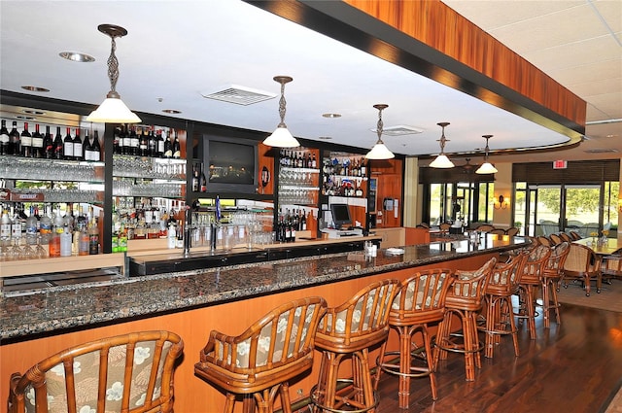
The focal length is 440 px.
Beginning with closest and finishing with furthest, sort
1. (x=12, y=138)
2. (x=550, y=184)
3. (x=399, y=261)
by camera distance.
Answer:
(x=399, y=261) < (x=12, y=138) < (x=550, y=184)

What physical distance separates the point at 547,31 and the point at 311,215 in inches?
180

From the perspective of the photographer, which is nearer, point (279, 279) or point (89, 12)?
point (89, 12)

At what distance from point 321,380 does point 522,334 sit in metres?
3.29

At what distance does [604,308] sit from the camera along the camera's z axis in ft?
21.8

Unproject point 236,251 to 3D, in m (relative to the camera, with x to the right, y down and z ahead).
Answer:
(-0.93, 0.56, 5.43)

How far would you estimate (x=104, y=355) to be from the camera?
1.45 m

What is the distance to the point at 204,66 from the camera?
3.05m

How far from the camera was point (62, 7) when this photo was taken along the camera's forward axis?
2131 millimetres

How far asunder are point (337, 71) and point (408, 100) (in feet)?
3.50

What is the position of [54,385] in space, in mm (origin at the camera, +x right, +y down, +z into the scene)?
(-829, 579, 1413)

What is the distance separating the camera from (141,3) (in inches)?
81.7

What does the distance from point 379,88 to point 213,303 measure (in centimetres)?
215

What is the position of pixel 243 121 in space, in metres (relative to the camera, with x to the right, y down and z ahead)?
(-0.82, -1.02, 5.28)

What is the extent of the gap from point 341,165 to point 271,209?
7.05 feet

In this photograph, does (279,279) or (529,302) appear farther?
(529,302)

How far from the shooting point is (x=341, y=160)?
8039mm

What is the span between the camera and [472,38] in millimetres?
3123

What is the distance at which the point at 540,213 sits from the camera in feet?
42.5

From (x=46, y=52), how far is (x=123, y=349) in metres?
2.23

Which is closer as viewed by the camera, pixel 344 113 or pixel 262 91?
pixel 262 91

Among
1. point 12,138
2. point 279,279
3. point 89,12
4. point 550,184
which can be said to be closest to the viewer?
point 89,12

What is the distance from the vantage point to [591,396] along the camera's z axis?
348 cm
